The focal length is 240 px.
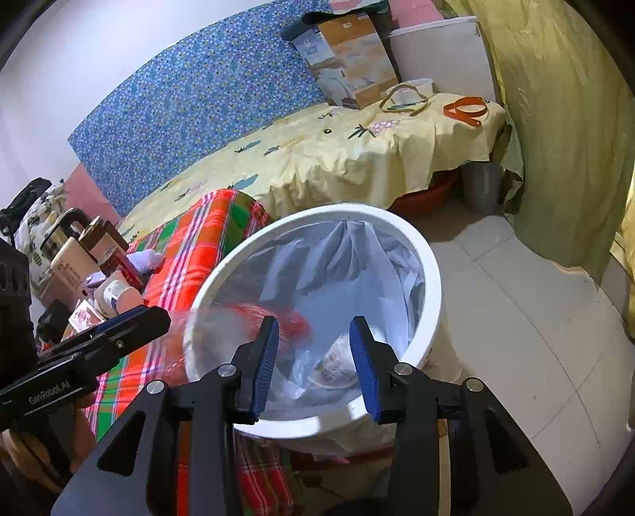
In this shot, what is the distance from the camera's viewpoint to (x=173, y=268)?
1.066 ft

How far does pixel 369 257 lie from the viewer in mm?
262

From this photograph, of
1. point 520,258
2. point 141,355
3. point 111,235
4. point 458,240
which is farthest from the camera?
point 458,240

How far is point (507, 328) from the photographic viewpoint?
50.4 cm

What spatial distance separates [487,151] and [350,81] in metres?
0.698

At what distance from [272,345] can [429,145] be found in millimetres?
656

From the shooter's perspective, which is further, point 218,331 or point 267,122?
point 267,122

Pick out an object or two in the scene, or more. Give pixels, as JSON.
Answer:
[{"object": "patterned paper cup", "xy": [337, 361]}, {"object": "bottle", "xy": [246, 317]}]

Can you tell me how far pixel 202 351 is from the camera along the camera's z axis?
7.92 inches

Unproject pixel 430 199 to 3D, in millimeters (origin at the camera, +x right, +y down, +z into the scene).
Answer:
(451, -244, 820)

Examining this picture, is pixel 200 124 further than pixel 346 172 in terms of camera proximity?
Yes

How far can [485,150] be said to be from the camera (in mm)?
543

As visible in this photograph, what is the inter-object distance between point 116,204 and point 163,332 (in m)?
1.772

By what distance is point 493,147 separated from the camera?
0.561m

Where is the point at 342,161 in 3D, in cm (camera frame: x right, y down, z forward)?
(8.1, -25.5, 57.2)

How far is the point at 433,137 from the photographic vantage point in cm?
53.4

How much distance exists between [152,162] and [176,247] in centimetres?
129.6

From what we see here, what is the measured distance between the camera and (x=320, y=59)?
902 millimetres
